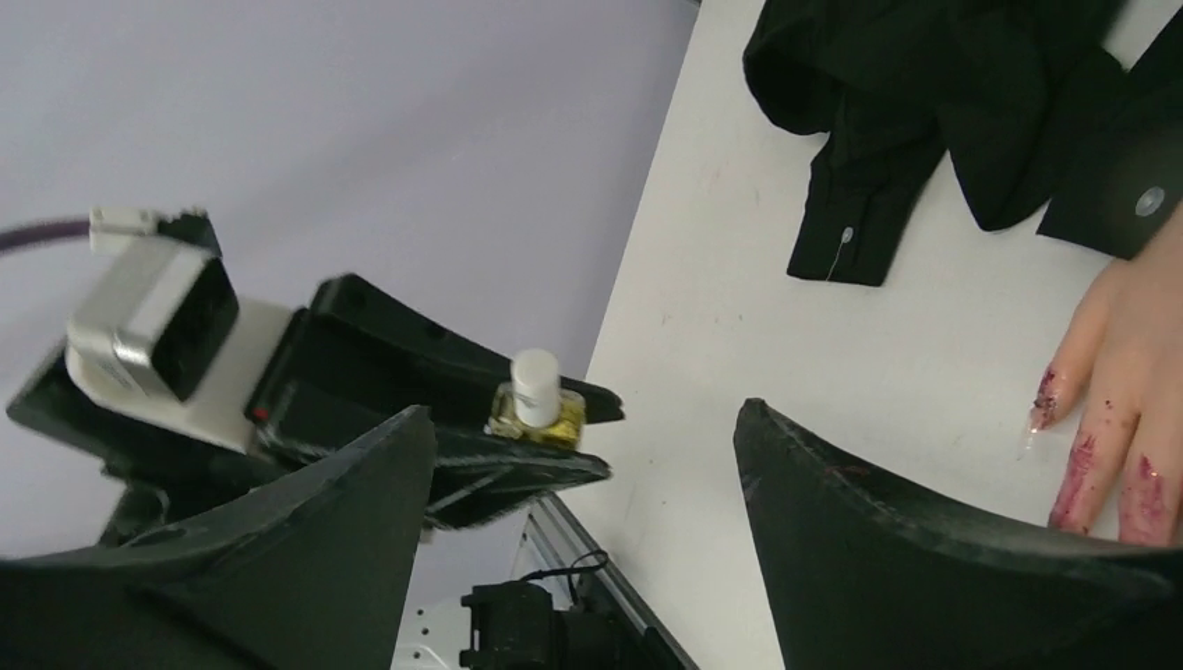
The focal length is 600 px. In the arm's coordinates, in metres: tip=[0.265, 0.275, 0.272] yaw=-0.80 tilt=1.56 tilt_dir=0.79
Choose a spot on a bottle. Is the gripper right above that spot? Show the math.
Bottle: pixel (540, 411)
Where the gripper would land: (1149, 559)
Gap right in the picture: about -0.058 m
Gap up in the picture: about 0.035 m
Picture right, in the arm's axes = (cos(yaw), sin(yaw)) = (cos(-0.80), sin(-0.80)) = (0.697, -0.717)
Picture up, in the arm's axes = (-sin(yaw), cos(yaw)) = (0.717, 0.697)
Move = gap right * picture right + gap up * picture up = -0.058 * (0.697, -0.717) + 0.035 * (0.717, 0.697) = (-0.015, 0.066) m
Goal = tip + move = (0.265, 0.275) + (-0.015, 0.066) = (0.250, 0.341) m
Distance to move = sqrt((-0.015)^2 + 0.066^2) = 0.068 m
Lined up (within 0.02 m)? 0.068 >= 0.02, so no
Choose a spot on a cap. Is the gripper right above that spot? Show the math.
Cap: pixel (536, 363)
Where the gripper would land: (1149, 559)
Gap right in the picture: about -0.042 m
Gap up in the picture: about 0.042 m
Picture right, in the arm's axes = (cos(yaw), sin(yaw)) = (cos(-0.80), sin(-0.80)) = (0.697, -0.717)
Picture up, in the arm's axes = (-sin(yaw), cos(yaw)) = (0.717, 0.697)
Move = gap right * picture right + gap up * picture up = -0.042 * (0.697, -0.717) + 0.042 * (0.717, 0.697) = (0.001, 0.059) m
Goal = tip + move = (0.265, 0.275) + (0.001, 0.059) = (0.266, 0.334) m
Distance to move = sqrt(0.001^2 + 0.059^2) = 0.059 m
Lined up (within 0.02 m)? 0.059 >= 0.02, so no
